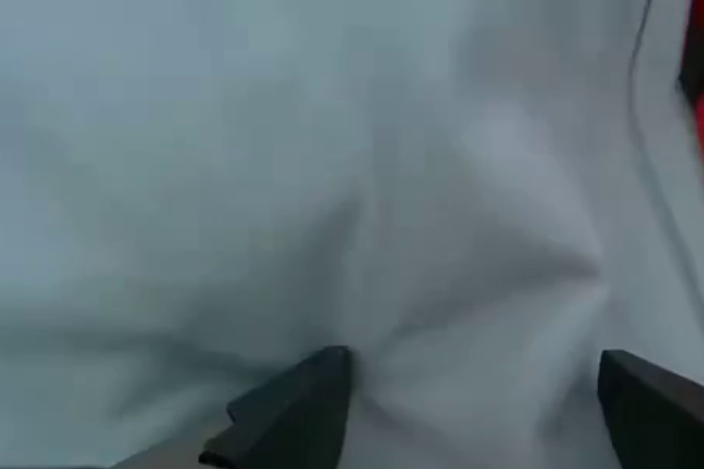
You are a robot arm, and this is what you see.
1. Would the gripper have to move left or right to meet the garment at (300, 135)? Tell me briefly.
Pretty sure it's left.
